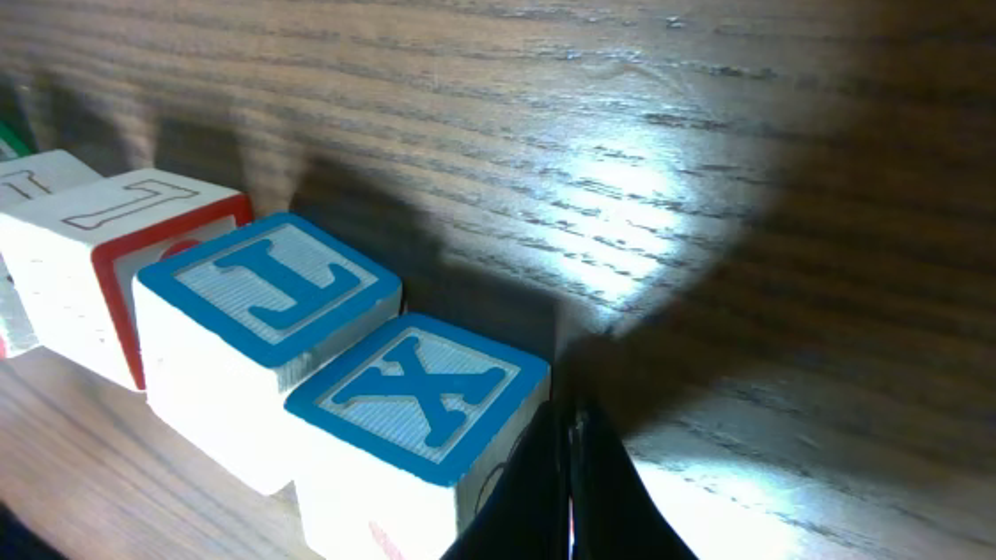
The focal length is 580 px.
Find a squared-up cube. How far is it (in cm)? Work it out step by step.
Pixel: (266, 300)
Edges: (180, 431), (311, 226)
Apparent size = √((311 - 180)² + (431 - 226)²) = 243 px
Real size ≈ 4.1 cm
Depth = focal length · real size / apparent size = 580 · 4.1 / 243 = 9.8 cm
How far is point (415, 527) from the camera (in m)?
0.078
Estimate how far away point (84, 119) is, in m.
0.131
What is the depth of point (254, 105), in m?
0.103
